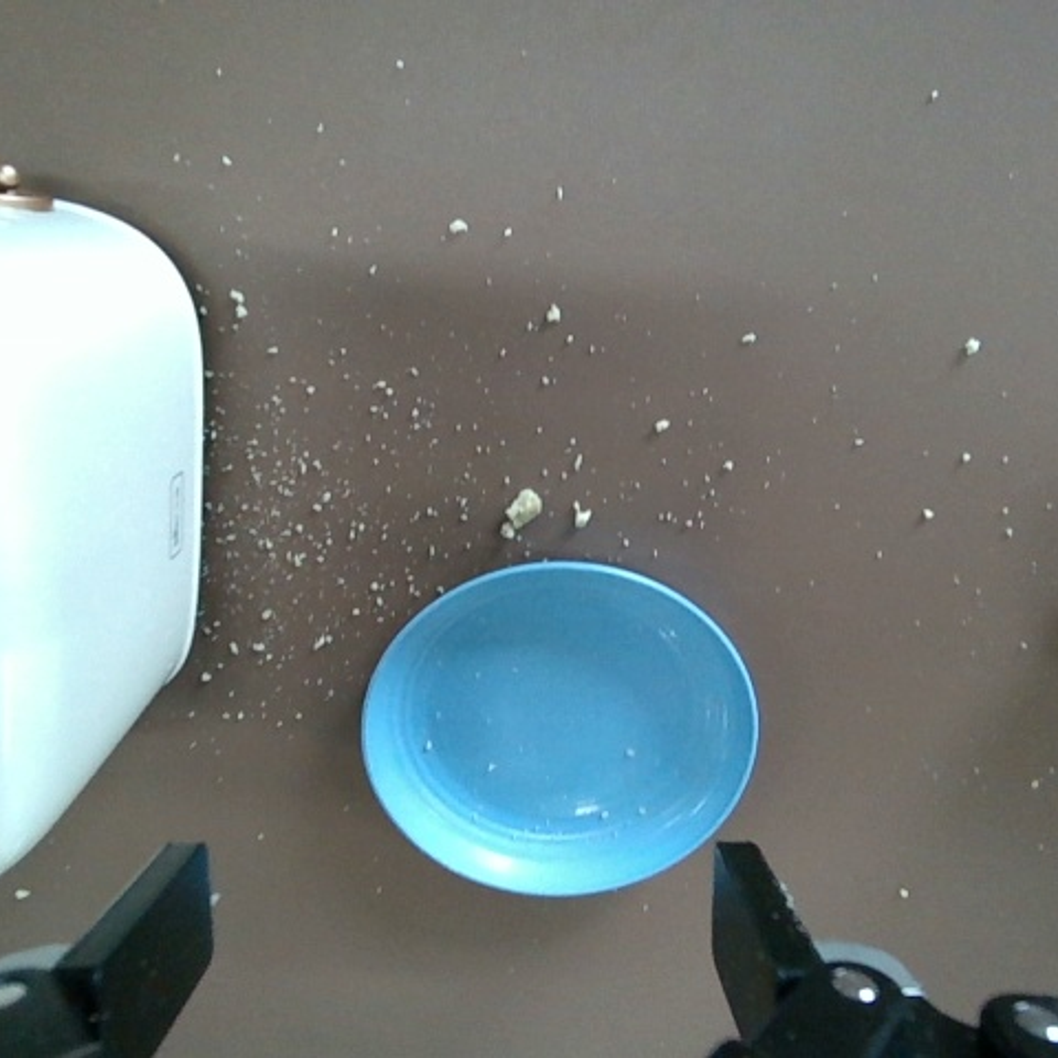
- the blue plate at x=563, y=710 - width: 20cm.
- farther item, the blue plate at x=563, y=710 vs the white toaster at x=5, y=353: The blue plate.
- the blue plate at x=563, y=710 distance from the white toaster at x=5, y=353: 30cm.
